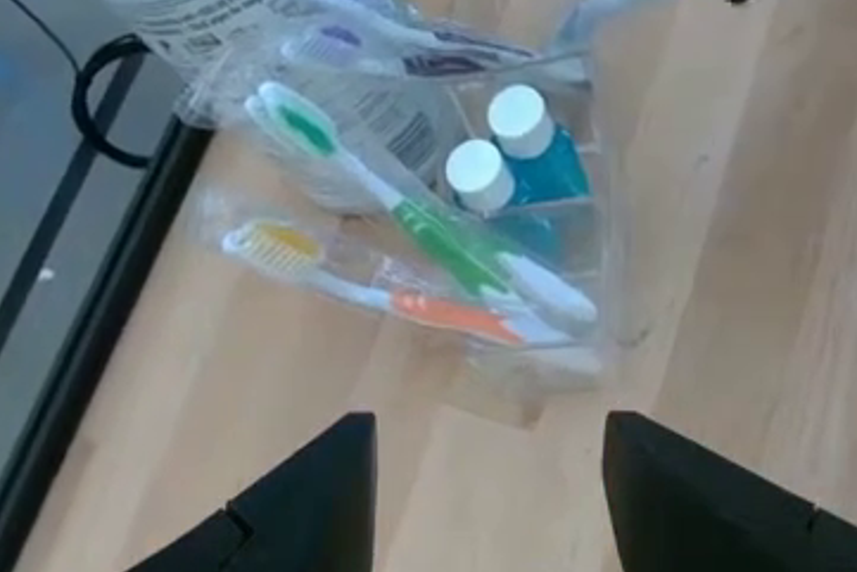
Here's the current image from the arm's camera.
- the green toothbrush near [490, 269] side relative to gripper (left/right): right
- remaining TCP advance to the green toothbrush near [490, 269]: 19 centimetres
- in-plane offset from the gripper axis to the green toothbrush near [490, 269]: right by 2 centimetres / down by 3 centimetres
